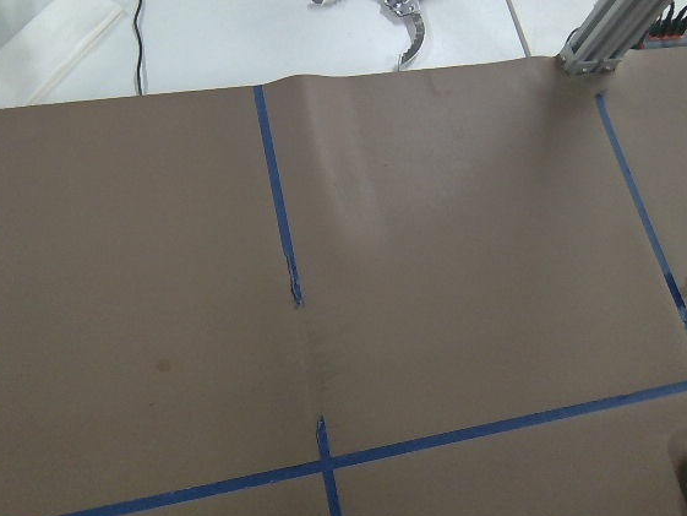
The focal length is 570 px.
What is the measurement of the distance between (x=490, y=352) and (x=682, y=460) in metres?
0.209

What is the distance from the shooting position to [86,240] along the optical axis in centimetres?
54.4

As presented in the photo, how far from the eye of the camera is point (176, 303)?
53.6 centimetres

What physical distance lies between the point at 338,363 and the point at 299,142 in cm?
23.9

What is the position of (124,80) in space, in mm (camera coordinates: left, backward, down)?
(280, -725, -227)

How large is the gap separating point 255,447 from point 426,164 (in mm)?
339

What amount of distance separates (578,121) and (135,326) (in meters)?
0.536

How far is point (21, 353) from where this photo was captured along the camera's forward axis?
502mm

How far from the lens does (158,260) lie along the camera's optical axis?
54.7 centimetres

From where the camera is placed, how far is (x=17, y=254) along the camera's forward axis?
0.531m

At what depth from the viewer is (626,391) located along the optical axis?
1.855ft

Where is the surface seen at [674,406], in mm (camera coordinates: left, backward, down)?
(-327, -567, 147)

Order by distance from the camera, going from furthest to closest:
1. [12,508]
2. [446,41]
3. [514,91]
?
1. [446,41]
2. [514,91]
3. [12,508]

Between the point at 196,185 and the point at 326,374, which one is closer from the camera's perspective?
the point at 326,374

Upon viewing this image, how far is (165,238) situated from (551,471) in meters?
0.427

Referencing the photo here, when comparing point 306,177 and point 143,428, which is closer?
point 143,428

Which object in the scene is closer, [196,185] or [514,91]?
[196,185]

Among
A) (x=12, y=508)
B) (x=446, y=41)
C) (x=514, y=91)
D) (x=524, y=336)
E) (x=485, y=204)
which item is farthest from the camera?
(x=446, y=41)

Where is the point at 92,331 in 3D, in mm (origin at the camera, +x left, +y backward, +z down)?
(229, -517, 67)

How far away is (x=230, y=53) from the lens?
763mm

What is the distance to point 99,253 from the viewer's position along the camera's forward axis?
0.542 meters

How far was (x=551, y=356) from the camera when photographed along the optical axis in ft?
1.862

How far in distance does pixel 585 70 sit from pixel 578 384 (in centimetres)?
37.1
